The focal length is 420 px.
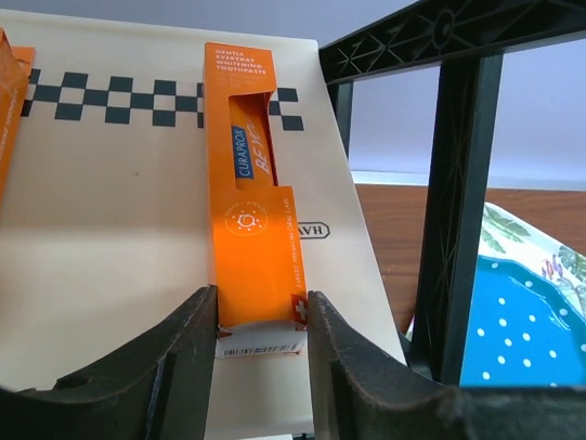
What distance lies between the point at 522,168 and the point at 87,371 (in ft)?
2.245

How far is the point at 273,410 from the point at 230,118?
12.4cm

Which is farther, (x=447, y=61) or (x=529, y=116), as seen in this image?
(x=529, y=116)

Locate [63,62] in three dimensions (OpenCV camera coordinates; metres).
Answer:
(-0.131, -0.090, 0.238)

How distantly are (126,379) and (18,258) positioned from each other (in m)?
0.127

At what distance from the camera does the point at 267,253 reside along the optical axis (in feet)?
0.501

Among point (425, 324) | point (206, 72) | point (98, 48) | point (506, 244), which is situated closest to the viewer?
point (425, 324)

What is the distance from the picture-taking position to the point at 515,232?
551 mm

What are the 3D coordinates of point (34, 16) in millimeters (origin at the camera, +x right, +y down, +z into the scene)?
(-155, -122, 251)

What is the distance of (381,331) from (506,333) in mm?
336

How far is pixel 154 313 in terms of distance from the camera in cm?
16.8

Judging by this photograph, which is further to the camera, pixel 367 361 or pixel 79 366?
pixel 79 366

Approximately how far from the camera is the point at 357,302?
0.190 m

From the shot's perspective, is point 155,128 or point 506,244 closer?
point 155,128

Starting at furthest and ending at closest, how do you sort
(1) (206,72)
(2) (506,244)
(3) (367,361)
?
1. (2) (506,244)
2. (1) (206,72)
3. (3) (367,361)

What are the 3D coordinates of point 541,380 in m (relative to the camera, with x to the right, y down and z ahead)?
(0.253, 0.164, 0.426)

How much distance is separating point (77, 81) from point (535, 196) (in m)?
0.606

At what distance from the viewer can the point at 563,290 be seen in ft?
1.689

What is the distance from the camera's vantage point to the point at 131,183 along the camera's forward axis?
20.4 cm

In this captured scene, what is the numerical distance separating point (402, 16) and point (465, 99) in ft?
0.182

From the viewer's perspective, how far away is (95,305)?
165mm

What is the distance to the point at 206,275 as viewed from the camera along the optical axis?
18.3 centimetres

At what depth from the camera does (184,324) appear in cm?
10.6
